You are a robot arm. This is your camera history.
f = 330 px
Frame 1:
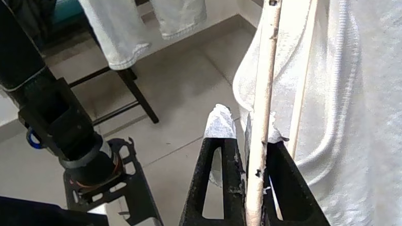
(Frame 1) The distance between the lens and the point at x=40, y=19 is 39.2 inches.
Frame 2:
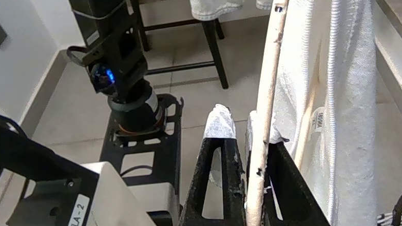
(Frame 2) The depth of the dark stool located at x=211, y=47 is 51.5 inches.
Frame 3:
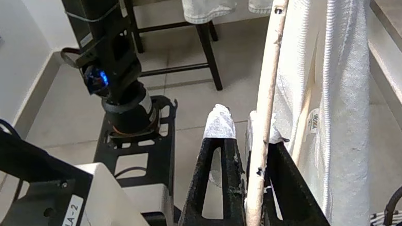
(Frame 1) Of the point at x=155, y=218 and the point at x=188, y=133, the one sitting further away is the point at x=188, y=133.
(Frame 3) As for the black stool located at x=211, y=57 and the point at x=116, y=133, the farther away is the black stool located at x=211, y=57.
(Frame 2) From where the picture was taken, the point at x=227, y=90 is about 55.4 inches away.
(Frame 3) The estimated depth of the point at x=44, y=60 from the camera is 65.6 inches.
